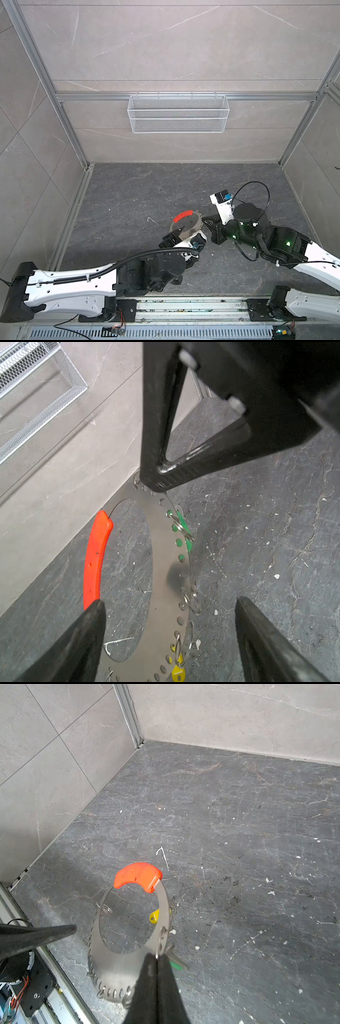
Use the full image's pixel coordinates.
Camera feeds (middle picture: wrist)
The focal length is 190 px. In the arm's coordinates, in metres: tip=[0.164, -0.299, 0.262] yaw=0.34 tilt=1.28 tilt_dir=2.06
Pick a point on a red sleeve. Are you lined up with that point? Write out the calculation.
Red sleeve: pixel (95, 559)
Going straight down, the gripper lands at: (254, 670)
Offset right in the image ≈ -0.062 m
Offset up in the image ≈ 0.043 m
Image right, in the arm's axes = (cos(yaw), sin(yaw)) = (cos(0.34), sin(0.34)) = (0.943, 0.333)
Image up, in the arm's axes = (-sin(yaw), cos(yaw)) = (-0.333, 0.943)
Move = offset right · image right + offset up · image up = -0.062 · (0.943, 0.333) + 0.043 · (-0.333, 0.943) = (-0.073, 0.020) m
Goal = tip + move = (0.164, -0.299) + (-0.073, 0.020) = (0.091, -0.279) m
Length of the move = √((-0.073)² + 0.020²) = 0.076 m
Lined up (within 0.02 m)? 0.076 ≥ 0.02, so no
